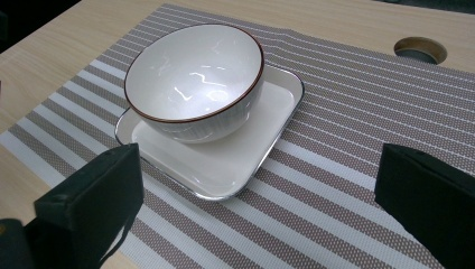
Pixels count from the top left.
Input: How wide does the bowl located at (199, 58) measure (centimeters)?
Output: Around 11.2 centimeters
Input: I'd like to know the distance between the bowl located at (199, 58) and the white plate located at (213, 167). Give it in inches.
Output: Around 4.2 inches
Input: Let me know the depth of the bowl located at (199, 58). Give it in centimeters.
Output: Around 23.7 centimeters
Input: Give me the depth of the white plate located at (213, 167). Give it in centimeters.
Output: Around 21.9 centimeters
